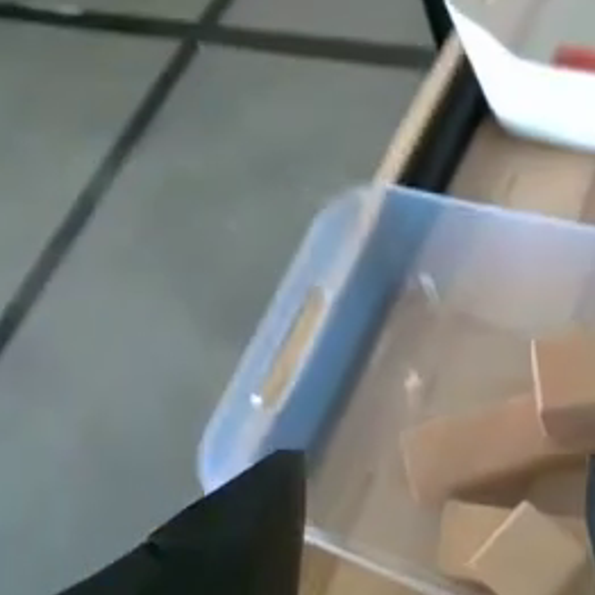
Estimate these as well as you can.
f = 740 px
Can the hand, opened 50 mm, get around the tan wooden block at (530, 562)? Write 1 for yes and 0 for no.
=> 1
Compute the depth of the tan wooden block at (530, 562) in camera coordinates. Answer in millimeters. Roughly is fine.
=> About 250 mm
